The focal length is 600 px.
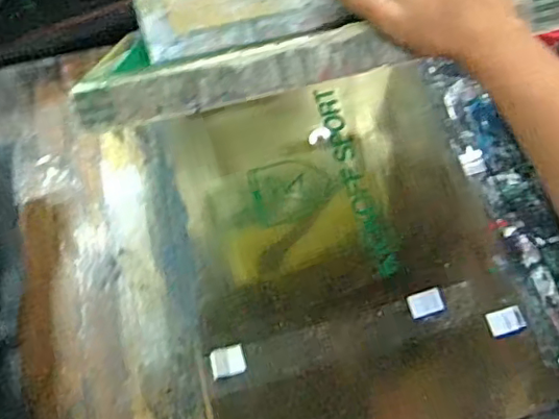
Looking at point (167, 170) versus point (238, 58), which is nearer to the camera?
point (238, 58)

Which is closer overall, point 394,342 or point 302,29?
point 302,29

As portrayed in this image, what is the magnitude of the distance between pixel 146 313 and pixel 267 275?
0.521ft

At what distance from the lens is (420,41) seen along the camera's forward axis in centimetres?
42.9

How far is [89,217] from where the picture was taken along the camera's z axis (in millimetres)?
846

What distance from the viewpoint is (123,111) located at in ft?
1.477

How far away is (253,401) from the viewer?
2.453 feet

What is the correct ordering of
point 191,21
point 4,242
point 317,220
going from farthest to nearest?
point 317,220 > point 4,242 > point 191,21

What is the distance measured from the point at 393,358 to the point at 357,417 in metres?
0.081

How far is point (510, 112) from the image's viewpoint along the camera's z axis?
0.429 meters

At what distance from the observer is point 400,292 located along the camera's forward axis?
788mm

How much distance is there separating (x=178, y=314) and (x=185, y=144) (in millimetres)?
351

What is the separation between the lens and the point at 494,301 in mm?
779

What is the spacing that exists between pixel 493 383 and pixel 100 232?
537 mm

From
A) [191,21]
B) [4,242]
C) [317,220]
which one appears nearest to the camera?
[191,21]

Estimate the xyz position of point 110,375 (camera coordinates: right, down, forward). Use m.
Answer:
(-0.201, 0.194, 0.762)

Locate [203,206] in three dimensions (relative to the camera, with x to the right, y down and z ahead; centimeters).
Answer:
(-13.0, -0.8, 105.2)

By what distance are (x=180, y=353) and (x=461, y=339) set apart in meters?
0.347

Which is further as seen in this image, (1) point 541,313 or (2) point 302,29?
(1) point 541,313

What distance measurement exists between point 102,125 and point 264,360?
1.341 feet

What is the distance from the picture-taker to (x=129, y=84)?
1.448 ft

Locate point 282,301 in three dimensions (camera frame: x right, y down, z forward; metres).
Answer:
(0.004, 0.113, 0.786)

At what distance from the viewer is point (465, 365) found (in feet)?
2.487
